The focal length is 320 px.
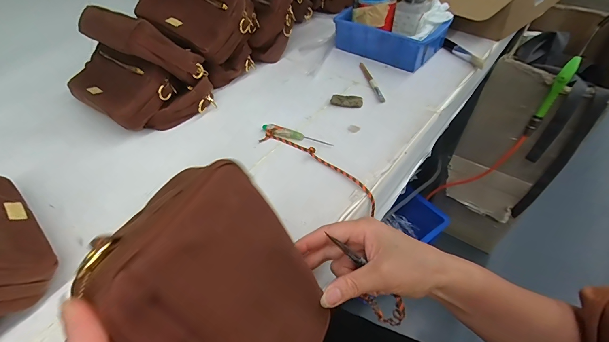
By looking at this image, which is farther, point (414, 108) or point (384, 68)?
point (384, 68)

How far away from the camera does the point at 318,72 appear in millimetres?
616

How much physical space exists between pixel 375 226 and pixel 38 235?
0.35 meters

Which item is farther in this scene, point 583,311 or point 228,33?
point 228,33

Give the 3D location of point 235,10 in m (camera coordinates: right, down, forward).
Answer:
(-0.112, -0.260, 0.517)

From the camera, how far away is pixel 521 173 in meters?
0.89

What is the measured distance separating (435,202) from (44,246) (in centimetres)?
112.4

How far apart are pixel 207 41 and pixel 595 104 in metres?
0.82

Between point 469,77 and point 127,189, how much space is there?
60.4 centimetres

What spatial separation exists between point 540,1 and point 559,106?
240 mm

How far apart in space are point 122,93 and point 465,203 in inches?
38.49

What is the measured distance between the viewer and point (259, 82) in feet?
2.03

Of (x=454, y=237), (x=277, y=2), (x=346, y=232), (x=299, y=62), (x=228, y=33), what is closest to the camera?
(x=346, y=232)

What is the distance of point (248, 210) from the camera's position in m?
0.22

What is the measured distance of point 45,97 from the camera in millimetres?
605

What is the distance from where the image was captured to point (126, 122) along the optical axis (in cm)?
49.2

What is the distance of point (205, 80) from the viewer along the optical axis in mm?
538

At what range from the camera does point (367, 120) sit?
509mm

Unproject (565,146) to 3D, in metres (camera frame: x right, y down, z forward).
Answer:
(0.656, -0.061, 0.807)

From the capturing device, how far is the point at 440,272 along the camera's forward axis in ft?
0.93

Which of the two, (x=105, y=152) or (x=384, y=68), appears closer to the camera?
(x=105, y=152)

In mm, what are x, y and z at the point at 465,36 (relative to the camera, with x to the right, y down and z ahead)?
(362, -303, 720)

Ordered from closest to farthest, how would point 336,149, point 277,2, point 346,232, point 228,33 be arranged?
point 346,232 → point 336,149 → point 228,33 → point 277,2
